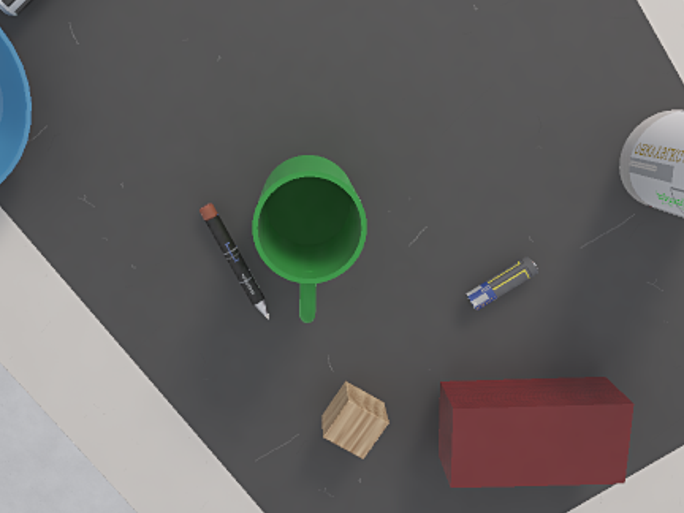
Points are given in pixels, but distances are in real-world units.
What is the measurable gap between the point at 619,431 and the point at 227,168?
327 millimetres

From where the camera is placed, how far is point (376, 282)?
495mm

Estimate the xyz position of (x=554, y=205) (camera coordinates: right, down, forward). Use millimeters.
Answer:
(147, -35, 490)

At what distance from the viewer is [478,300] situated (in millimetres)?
488

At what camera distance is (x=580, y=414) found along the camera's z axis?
18.85 inches

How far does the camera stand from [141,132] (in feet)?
1.508

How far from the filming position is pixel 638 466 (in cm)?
54.4

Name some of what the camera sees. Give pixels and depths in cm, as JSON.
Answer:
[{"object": "mug", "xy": [309, 225], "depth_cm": 47.8}, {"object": "cube", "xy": [353, 420], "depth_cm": 48.3}, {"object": "pen", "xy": [233, 257], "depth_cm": 47.4}, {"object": "block", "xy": [534, 433], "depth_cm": 48.0}, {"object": "battery", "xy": [502, 282], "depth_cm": 48.6}]

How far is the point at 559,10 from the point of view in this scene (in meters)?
0.459

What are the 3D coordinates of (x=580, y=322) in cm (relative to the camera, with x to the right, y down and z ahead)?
(17.3, 4.9, 51.2)

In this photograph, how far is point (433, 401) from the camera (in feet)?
1.707

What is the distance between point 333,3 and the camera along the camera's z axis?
449mm

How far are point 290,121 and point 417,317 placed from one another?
168 mm
